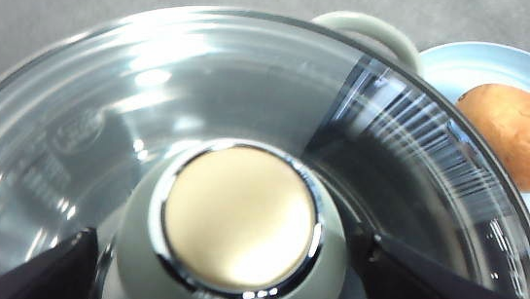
Q1. For a person facing the camera, which one is on their left, the potato at [496, 108] or the lid at [47, 159]?
A1. the potato

Q2. A vertical partition drawn in the image halfway between the lid at [47, 159] and the potato at [496, 108] splits the picture in two. Which part holds the lid at [47, 159]: right or left?
A2. left

